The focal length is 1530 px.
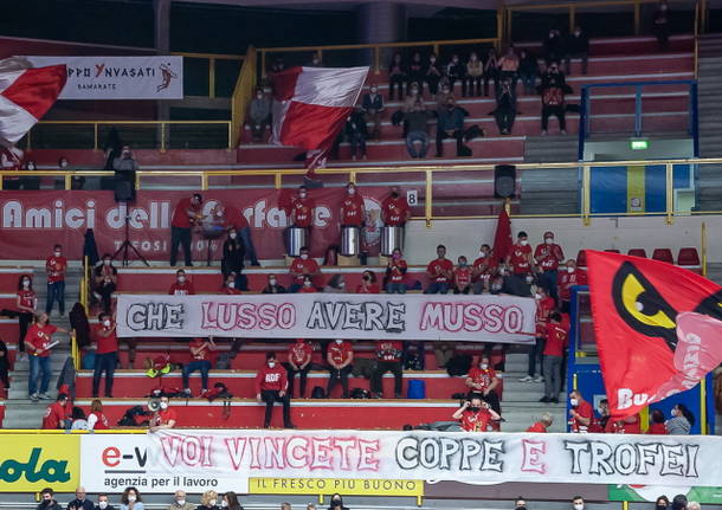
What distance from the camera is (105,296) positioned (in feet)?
99.8

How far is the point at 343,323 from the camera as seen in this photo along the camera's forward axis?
29672 millimetres

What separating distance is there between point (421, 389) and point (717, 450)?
22.8 ft

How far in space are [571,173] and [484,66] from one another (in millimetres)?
6694

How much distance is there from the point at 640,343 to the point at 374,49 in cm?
2005

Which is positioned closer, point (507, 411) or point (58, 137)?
point (507, 411)

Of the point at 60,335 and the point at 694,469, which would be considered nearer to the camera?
the point at 694,469

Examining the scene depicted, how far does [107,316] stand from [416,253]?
6778 millimetres

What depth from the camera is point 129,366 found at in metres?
30.1

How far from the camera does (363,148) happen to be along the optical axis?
36.9 meters

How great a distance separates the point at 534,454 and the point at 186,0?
21709 mm

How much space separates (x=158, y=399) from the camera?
27125mm

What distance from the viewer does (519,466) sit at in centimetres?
2408

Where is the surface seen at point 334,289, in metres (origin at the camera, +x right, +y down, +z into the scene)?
(-0.53, 0.68, 30.48)

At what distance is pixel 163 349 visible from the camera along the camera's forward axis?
1207 inches

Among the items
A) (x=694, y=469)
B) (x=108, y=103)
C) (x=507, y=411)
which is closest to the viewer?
(x=694, y=469)

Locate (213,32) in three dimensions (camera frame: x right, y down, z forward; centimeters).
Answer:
(-416, -628, 4325)

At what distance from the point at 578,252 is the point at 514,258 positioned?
1.97 metres

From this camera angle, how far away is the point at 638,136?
35.1 m

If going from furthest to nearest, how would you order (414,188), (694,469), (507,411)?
(414,188), (507,411), (694,469)

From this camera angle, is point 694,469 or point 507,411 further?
point 507,411

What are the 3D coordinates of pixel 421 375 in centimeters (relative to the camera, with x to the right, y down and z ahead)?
(116, 229, 2908)

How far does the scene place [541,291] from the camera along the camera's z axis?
1134 inches
